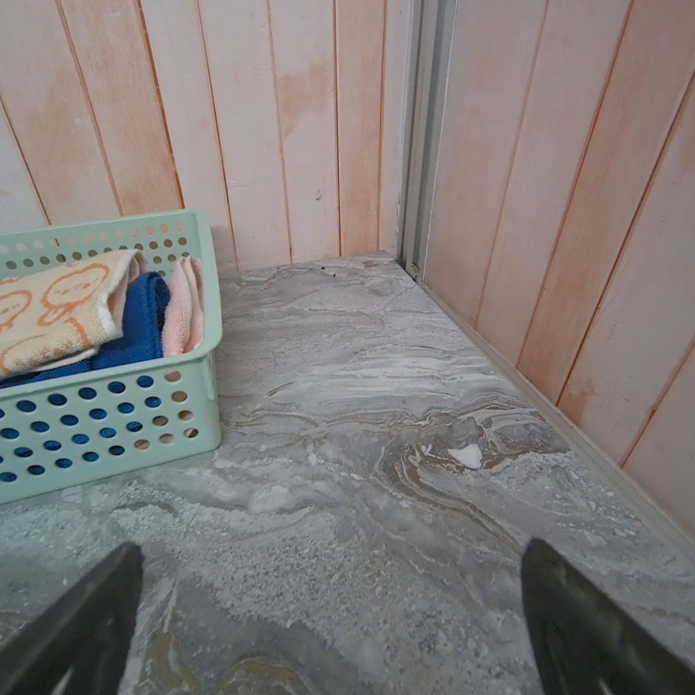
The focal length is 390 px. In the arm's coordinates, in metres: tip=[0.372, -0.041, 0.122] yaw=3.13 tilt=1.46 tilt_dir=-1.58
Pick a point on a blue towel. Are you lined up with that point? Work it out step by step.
Blue towel: pixel (146, 295)
Spot straight below the gripper: below the picture
Gap right in the picture ≈ -0.131 m
Gap up in the picture ≈ 0.199 m
Picture right, in the arm's axes = (cos(yaw), sin(yaw)) = (cos(3.13), sin(3.13)) = (-1.000, 0.012)
Picture up, in the arm's axes = (-sin(yaw), cos(yaw)) = (-0.012, -1.000)
Move = gap right × picture right + gap up × picture up = -0.131 × (-1.000, 0.012) + 0.199 × (-0.012, -1.000) = (0.129, -0.201) m
Goal = tip + move = (0.372, -0.041) + (0.129, -0.201) = (0.501, -0.242) m
Distance to move = √(0.129² + (-0.201)²) = 0.239 m
Lined up (within 0.02 m)? 0.239 ≥ 0.02, so no
